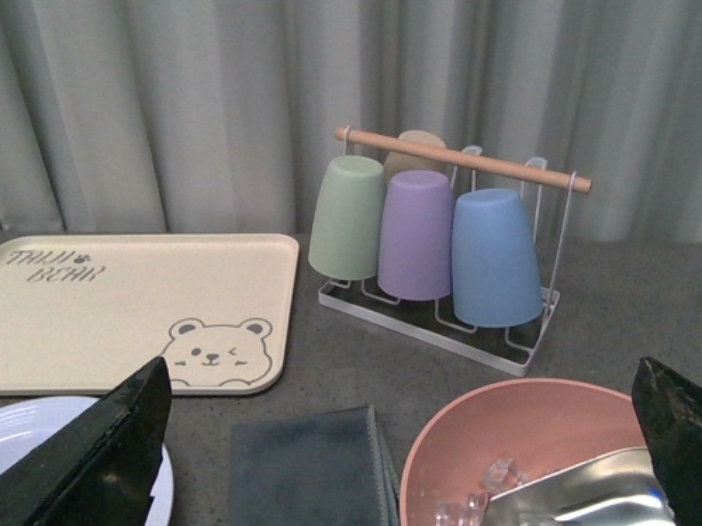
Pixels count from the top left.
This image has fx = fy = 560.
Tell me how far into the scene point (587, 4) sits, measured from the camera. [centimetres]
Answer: 62.3 cm.
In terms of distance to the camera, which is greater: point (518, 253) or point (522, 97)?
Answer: Point (522, 97).
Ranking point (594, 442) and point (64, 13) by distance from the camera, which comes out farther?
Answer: Point (64, 13).
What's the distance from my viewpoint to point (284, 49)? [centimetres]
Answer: 64.6 cm.
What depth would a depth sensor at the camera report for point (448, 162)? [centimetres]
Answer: 51.8 cm.
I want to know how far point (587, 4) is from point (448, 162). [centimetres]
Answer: 28.6 cm.
